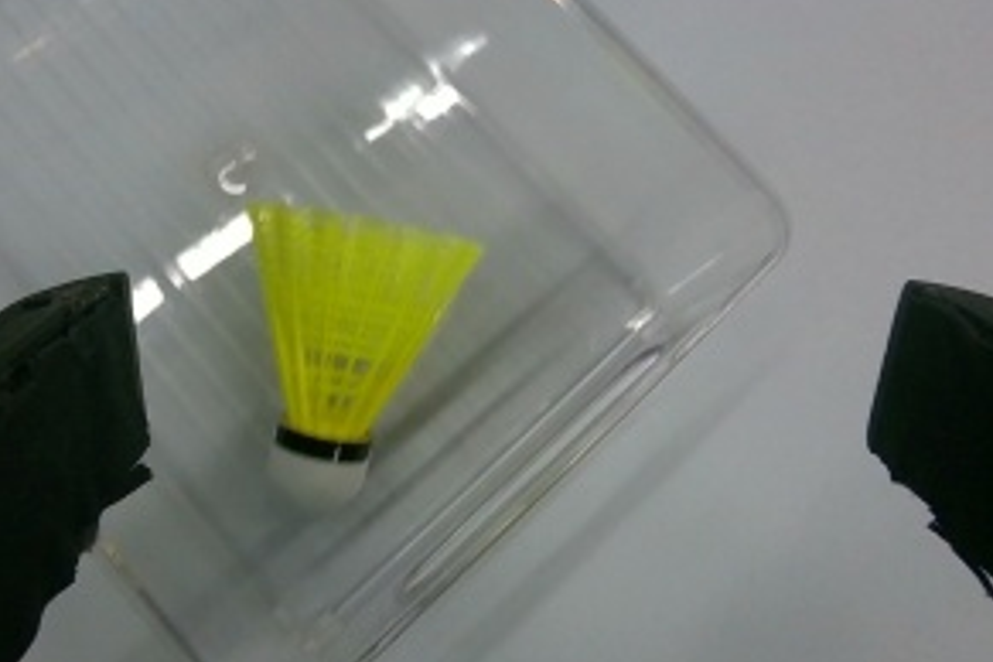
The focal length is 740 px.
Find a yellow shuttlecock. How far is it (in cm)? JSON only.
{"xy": [363, 278], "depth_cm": 21.4}
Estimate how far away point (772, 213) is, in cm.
25.3
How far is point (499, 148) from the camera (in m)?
0.250
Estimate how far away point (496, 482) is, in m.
0.223
